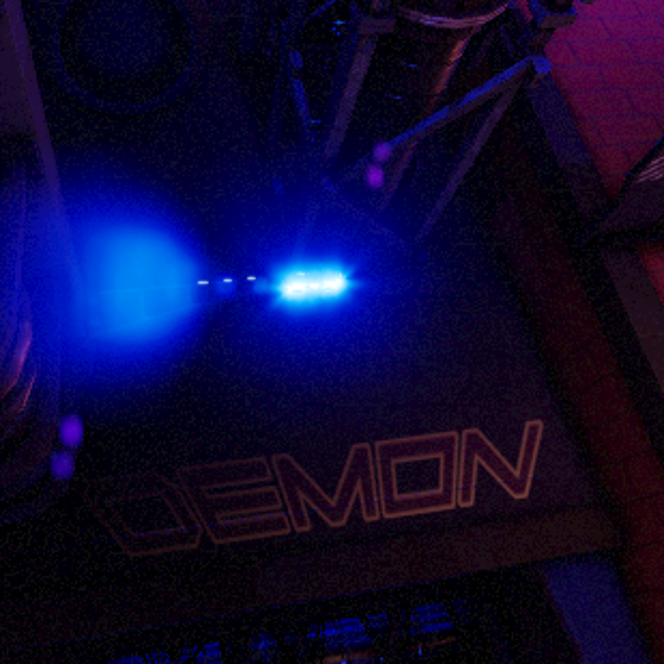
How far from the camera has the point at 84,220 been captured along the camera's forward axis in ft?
33.7

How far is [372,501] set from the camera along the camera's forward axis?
909 cm

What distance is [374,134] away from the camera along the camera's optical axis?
8494 mm

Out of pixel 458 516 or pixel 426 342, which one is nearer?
pixel 458 516

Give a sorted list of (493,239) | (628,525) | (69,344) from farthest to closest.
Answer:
(493,239), (628,525), (69,344)

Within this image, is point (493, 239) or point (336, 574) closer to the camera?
point (336, 574)

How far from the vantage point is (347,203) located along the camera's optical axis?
906 cm

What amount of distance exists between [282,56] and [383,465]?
588cm

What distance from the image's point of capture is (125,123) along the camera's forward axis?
11413 millimetres

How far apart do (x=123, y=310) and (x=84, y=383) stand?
128 centimetres

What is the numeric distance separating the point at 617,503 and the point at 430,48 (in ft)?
20.4

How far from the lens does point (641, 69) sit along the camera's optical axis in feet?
35.5

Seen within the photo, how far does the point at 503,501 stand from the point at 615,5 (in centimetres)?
803

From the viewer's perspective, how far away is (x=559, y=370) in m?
10.4

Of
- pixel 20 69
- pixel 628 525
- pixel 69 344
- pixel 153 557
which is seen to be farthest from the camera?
pixel 628 525

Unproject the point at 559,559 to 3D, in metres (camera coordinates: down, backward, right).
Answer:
(2.91, -9.60, 2.86)

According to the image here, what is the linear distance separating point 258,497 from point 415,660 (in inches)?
223

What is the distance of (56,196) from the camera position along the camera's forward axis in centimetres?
564

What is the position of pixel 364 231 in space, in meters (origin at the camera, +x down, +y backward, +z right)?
(-1.57, -10.56, 0.43)

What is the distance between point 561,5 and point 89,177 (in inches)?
287

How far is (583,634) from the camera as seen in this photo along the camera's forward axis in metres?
9.27

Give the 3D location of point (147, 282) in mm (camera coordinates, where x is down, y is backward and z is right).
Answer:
(-754, -9965, -2795)
